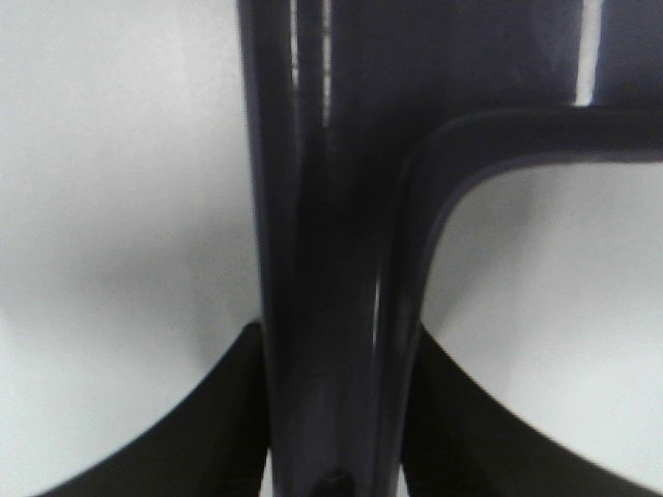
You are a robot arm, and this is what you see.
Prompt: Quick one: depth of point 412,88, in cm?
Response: 11.1 cm

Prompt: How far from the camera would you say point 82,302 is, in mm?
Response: 117 mm

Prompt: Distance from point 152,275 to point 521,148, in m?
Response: 0.089 m

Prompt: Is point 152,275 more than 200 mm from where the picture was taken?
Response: No

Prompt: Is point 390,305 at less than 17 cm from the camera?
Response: Yes

